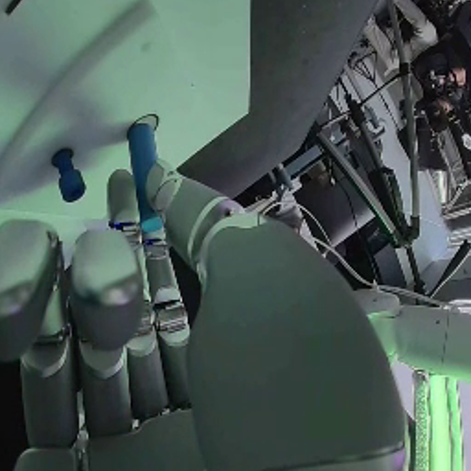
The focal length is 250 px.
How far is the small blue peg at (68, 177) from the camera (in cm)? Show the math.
Physical span ≈ 2.6 cm
Edges: (59, 149), (77, 201)
Span in the image = sqrt((77 - 59)^2 + (201 - 149)^2) = 55 px
Depth = focal length * physical span / span in the image = 250 * 2.6 / 55 = 11.8 cm
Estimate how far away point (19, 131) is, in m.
0.085
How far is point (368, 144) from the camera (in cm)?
55.1
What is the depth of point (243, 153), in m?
0.351
